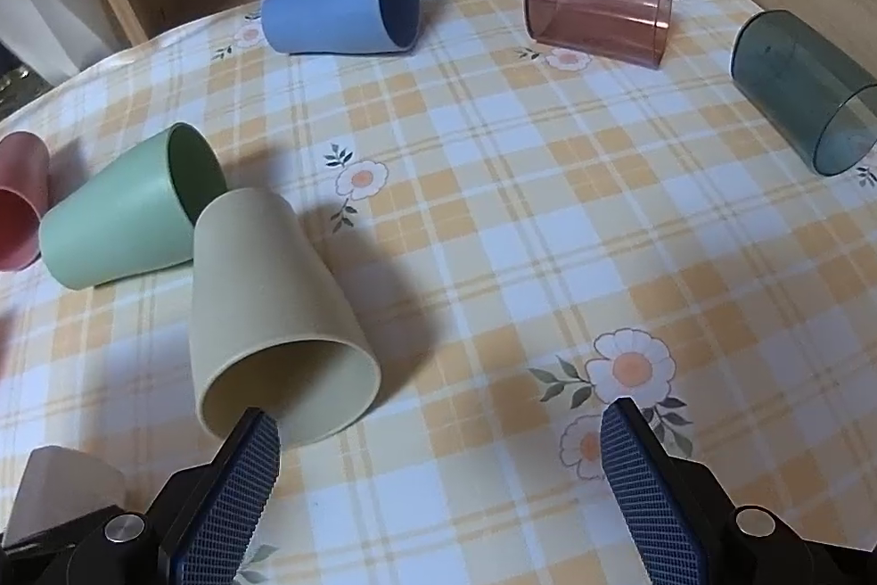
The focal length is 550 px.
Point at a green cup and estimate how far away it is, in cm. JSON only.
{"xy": [129, 220], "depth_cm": 24.6}
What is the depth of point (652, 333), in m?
0.233
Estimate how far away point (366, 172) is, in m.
0.312
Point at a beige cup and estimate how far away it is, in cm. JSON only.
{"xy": [277, 341], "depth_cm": 17.4}
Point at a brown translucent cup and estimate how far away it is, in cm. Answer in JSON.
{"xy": [600, 6], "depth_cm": 31.3}
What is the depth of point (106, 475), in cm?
20.1
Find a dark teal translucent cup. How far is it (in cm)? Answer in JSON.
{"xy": [817, 95], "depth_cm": 23.8}
